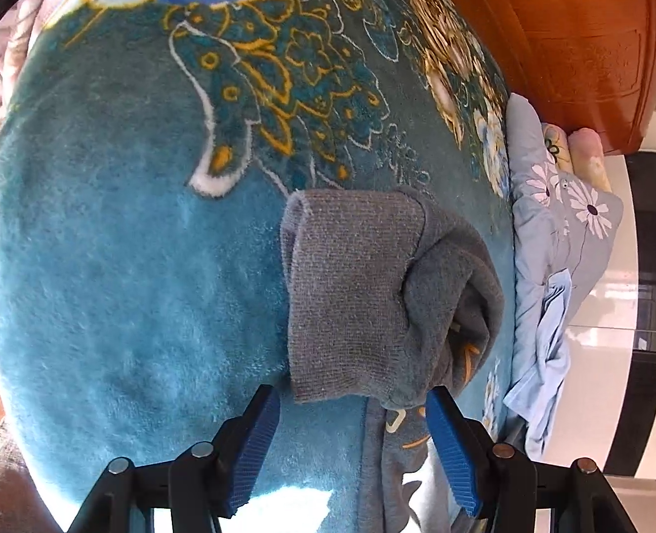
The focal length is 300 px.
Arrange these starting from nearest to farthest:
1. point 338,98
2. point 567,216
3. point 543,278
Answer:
1. point 338,98
2. point 543,278
3. point 567,216

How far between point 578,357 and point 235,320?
201.9 cm

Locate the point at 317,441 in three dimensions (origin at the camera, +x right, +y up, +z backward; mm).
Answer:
(-7, -92, -142)

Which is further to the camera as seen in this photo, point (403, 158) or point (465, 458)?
point (403, 158)

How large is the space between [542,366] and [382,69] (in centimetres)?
56.2

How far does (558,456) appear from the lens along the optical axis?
1.30 m

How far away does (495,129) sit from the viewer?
0.48 metres

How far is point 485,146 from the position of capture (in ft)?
1.37

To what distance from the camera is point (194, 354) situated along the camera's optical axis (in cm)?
10.1

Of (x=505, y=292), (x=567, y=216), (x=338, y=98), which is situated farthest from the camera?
(x=567, y=216)

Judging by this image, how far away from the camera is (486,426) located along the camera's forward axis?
401mm

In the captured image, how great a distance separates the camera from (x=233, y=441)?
75 millimetres

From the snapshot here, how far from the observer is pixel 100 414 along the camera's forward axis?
7.3 cm

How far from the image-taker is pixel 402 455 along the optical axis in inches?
6.59

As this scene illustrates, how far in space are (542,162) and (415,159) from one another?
1.504 feet

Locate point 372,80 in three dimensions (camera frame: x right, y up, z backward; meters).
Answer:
(0.029, 0.140, -0.194)

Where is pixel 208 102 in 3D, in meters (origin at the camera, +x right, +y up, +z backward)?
(-0.050, 0.070, -0.106)

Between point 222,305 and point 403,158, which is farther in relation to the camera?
point 403,158

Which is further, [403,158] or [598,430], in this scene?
[598,430]

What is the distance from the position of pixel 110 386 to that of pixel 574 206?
44.15 inches

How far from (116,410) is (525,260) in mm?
610

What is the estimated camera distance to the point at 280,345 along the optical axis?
0.13 metres

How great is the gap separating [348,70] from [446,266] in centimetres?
14.5
